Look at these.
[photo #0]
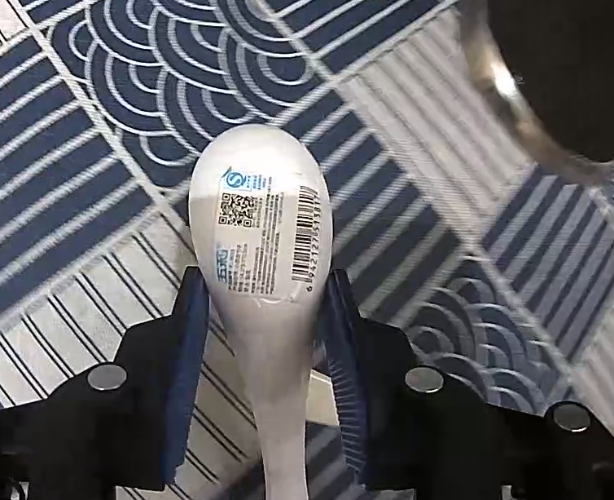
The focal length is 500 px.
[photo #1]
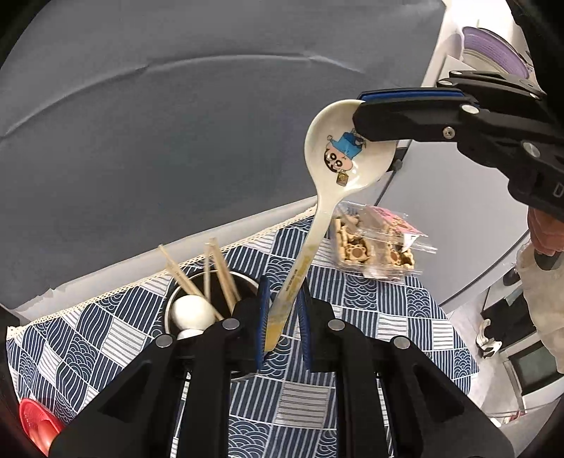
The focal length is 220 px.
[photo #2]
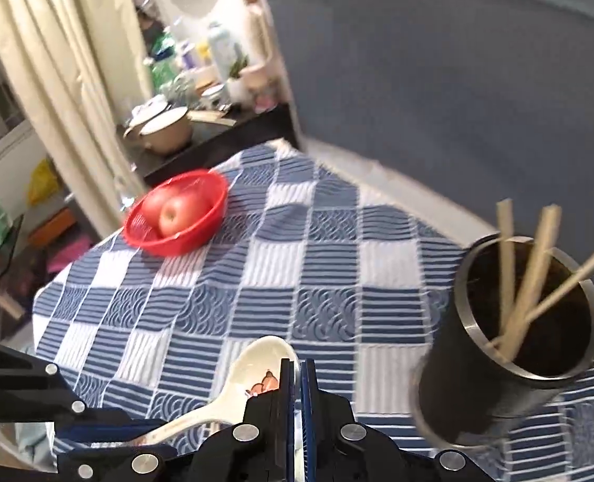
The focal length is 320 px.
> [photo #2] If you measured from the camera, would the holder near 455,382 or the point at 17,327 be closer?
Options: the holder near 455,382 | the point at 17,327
the holder near 455,382
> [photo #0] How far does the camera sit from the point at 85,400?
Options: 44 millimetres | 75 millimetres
75 millimetres
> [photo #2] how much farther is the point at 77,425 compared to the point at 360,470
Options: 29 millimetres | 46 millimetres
46 millimetres
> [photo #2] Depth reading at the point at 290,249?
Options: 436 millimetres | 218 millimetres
436 millimetres
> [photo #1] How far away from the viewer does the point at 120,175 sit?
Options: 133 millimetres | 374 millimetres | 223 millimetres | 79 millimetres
223 millimetres
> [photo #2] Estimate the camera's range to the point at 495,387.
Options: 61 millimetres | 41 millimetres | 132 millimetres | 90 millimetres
132 millimetres
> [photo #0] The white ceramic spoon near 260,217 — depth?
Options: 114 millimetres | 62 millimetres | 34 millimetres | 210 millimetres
114 millimetres
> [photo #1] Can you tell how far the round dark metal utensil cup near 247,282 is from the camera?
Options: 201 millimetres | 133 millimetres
201 millimetres
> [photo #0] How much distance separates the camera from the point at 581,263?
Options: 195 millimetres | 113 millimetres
195 millimetres
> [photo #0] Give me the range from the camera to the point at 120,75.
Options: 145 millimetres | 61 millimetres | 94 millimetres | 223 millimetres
145 millimetres
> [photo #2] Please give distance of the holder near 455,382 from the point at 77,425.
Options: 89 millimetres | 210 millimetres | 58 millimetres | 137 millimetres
210 millimetres
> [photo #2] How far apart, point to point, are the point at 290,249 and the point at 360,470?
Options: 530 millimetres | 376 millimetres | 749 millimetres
376 millimetres
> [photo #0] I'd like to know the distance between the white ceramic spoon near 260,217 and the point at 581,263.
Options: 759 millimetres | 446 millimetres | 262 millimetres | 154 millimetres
154 millimetres
